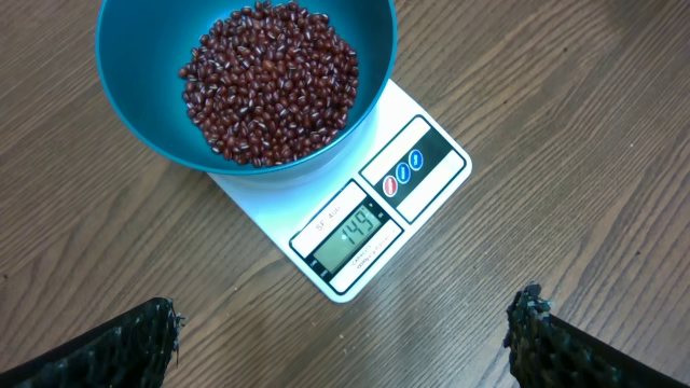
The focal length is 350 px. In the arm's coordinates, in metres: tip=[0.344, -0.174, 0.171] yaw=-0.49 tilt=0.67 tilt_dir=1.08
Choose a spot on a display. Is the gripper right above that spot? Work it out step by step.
Display: pixel (360, 225)
Spot straight below the gripper: (344, 288)
Gap right in the picture ~ 0.012 m
Gap up in the picture ~ 0.045 m
Picture right, in the arm's axes = (cos(yaw), sin(yaw)) = (cos(-0.49), sin(-0.49)) = (0.882, -0.471)
Picture up, in the arm's axes = (-sin(yaw), cos(yaw)) = (0.471, 0.882)
Move = gap right * picture right + gap up * picture up = 0.012 * (0.882, -0.471) + 0.045 * (0.471, 0.882) = (0.032, 0.034) m
New position = tip + move = (0.344, -0.174) + (0.032, 0.034) = (0.376, -0.140) m
Length of the move = sqrt(0.032**2 + 0.034**2) = 0.047 m
Lined up (within 0.02 m)? 0.047 >= 0.02, so no
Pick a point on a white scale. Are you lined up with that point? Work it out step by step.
White scale: pixel (343, 206)
Spot straight below the gripper: (344, 288)
Gap right in the picture ~ -0.001 m
Gap up in the picture ~ 0.059 m
Picture right, in the arm's axes = (cos(yaw), sin(yaw)) = (cos(-0.49), sin(-0.49)) = (0.882, -0.471)
Picture up, in the arm's axes = (-sin(yaw), cos(yaw)) = (0.471, 0.882)
Move = gap right * picture right + gap up * picture up = -0.001 * (0.882, -0.471) + 0.059 * (0.471, 0.882) = (0.027, 0.053) m
New position = tip + move = (0.344, -0.174) + (0.027, 0.053) = (0.371, -0.121) m
Length of the move = sqrt(0.027**2 + 0.053**2) = 0.059 m
Lined up (within 0.02 m)? 0.059 >= 0.02, so no
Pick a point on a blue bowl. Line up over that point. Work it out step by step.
Blue bowl: pixel (149, 30)
Spot straight below the gripper: (344, 288)
Gap right in the picture ~ -0.129 m
Gap up in the picture ~ 0.163 m
Picture right, in the arm's axes = (cos(yaw), sin(yaw)) = (cos(-0.49), sin(-0.49)) = (0.882, -0.471)
Picture up, in the arm's axes = (-sin(yaw), cos(yaw)) = (0.471, 0.882)
Move = gap right * picture right + gap up * picture up = -0.129 * (0.882, -0.471) + 0.163 * (0.471, 0.882) = (-0.037, 0.205) m
New position = tip + move = (0.344, -0.174) + (-0.037, 0.205) = (0.307, 0.031) m
Length of the move = sqrt((-0.037)**2 + 0.205**2) = 0.208 m
Already lined up (within 0.02 m)? 0.208 >= 0.02, so no
